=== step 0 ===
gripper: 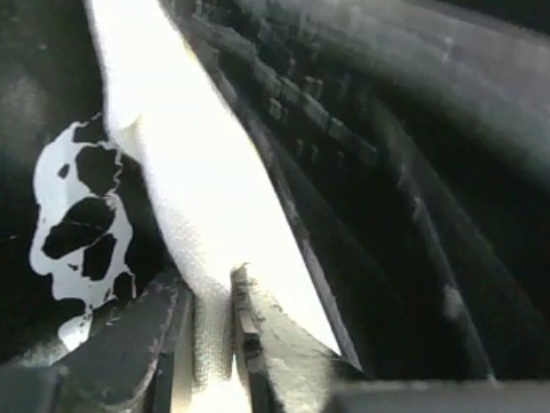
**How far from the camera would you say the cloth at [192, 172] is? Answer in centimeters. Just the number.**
11.9

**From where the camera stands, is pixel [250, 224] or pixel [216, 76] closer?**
pixel [216, 76]

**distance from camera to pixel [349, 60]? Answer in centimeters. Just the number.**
7.6

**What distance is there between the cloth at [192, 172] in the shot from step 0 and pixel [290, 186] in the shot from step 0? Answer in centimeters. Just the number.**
3.0

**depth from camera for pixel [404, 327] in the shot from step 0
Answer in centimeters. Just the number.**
9.2

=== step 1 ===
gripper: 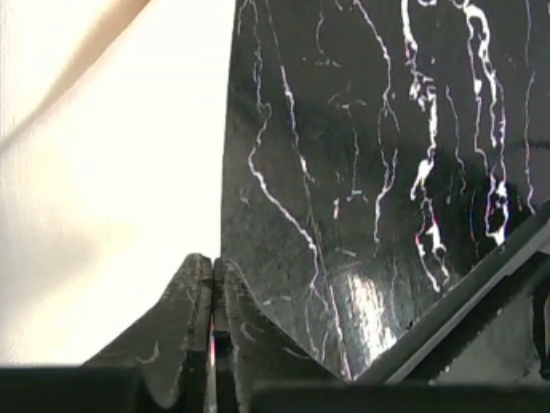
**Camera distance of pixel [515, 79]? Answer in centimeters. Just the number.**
35.1

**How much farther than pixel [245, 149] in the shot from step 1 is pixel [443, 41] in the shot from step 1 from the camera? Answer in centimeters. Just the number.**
7.0

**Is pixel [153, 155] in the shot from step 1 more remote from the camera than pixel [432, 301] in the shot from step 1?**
Nope

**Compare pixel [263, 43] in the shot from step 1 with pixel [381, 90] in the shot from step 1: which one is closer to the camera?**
pixel [263, 43] in the shot from step 1

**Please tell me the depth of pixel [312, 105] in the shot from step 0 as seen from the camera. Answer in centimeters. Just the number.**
8.4

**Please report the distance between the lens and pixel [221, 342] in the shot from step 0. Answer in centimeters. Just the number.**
14.1

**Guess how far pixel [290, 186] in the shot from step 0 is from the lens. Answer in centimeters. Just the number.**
9.5

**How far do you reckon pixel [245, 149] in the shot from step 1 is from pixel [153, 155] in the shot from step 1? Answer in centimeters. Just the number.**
6.6

